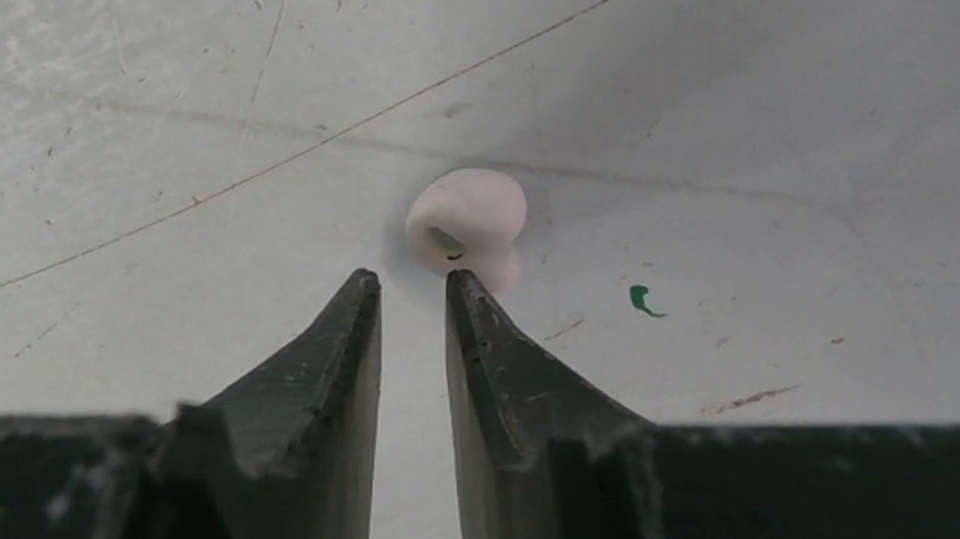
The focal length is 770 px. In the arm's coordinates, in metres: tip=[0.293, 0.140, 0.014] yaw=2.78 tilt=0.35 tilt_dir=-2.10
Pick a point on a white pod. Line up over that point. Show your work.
White pod: pixel (466, 215)
Spot straight below the gripper: (406, 253)
Error right in the image ≈ 0.013 m
Error up in the image ≈ 0.009 m
Image right, in the arm's axes = (cos(yaw), sin(yaw)) = (cos(2.78), sin(2.78)) = (-0.935, 0.354)
Image up, in the arm's axes = (-sin(yaw), cos(yaw)) = (-0.354, -0.935)
Move = error right · image right + error up · image up = 0.013 · (-0.935, 0.354) + 0.009 · (-0.354, -0.935) = (-0.015, -0.004) m
Goal = tip + move = (0.293, 0.140) + (-0.015, -0.004) = (0.278, 0.136) m
Distance to move = √((-0.015)² + (-0.004)²) = 0.016 m
Lined up to begin with (within 0.02 m)? 0.016 < 0.02, so yes
